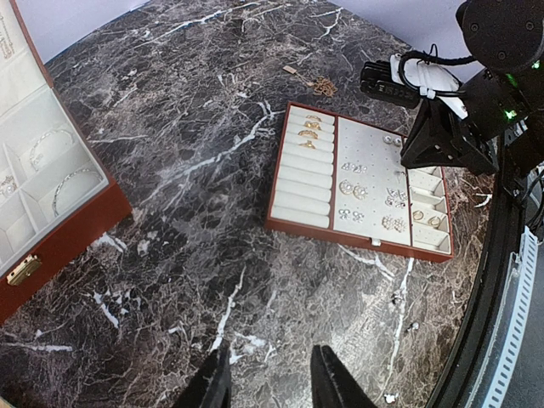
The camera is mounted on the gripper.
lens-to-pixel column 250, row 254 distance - 271 millimetres
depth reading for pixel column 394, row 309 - 264 millimetres
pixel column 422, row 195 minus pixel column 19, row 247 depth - 74 millimetres
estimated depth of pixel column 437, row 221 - 294 millimetres
